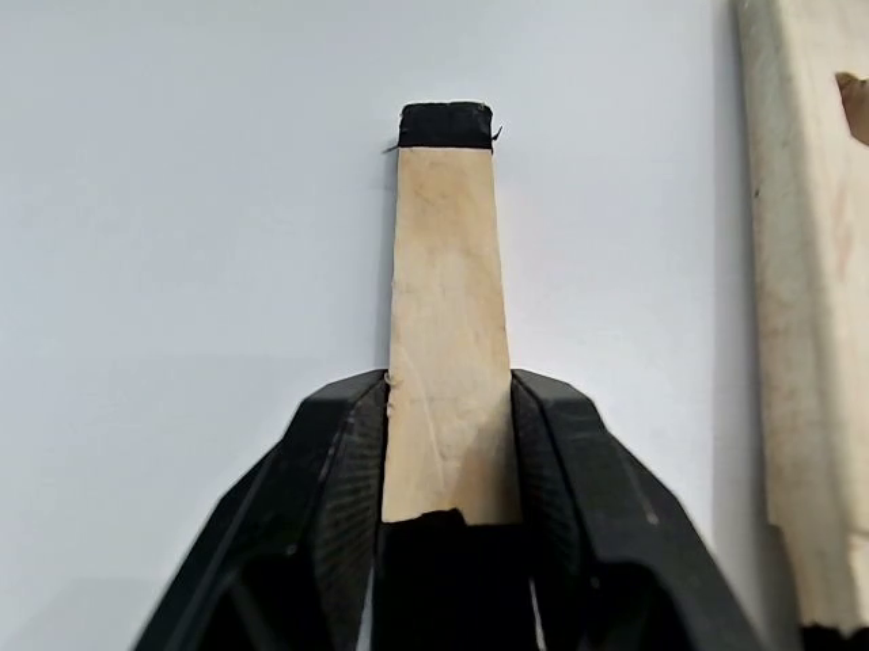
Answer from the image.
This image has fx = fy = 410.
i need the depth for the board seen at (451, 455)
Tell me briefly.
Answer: Somewhere near 0.083 meters.
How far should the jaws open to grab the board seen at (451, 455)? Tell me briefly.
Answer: Probably around 0.026 meters.
